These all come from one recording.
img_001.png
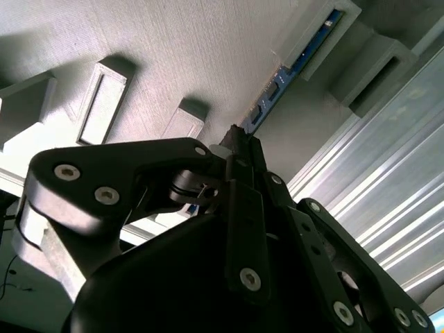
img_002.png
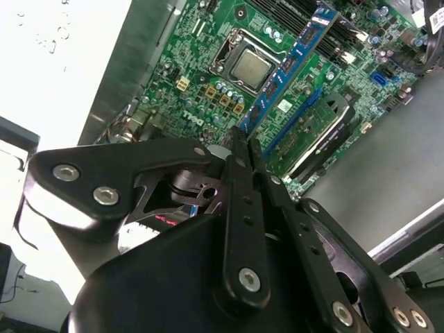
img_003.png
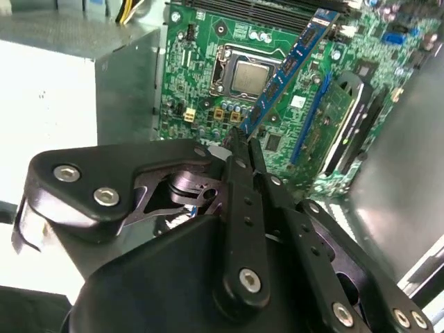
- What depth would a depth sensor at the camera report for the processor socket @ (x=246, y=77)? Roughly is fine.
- Estimated at 0.27 m.
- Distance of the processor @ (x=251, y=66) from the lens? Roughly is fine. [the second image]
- Around 0.29 m.
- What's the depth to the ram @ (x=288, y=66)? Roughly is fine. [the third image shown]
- 0.17 m or so.
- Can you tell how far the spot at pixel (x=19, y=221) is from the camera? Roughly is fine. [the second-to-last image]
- That's 0.08 m.
